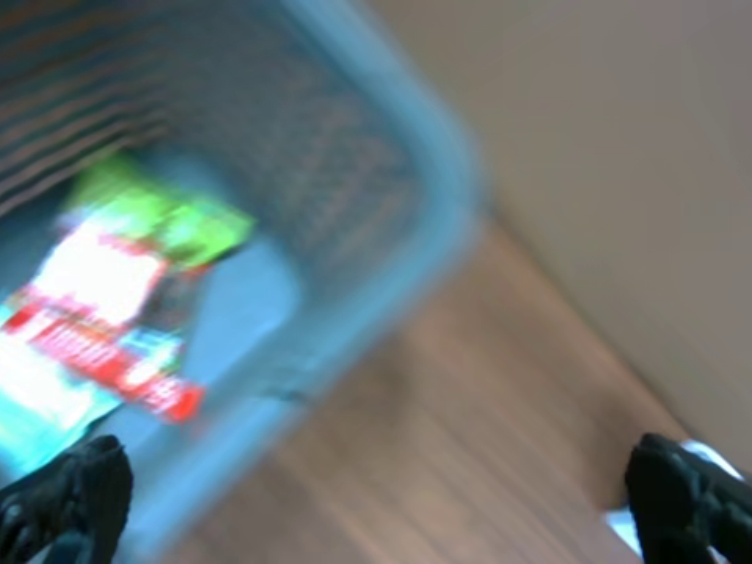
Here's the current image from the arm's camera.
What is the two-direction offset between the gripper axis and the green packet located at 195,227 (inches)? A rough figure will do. The gripper should go 7 inches left and 3 inches down.
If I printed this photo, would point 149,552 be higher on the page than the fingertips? No.
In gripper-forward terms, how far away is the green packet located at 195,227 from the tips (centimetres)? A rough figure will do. Approx. 36 centimetres.
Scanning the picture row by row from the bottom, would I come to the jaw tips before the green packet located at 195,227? Yes.
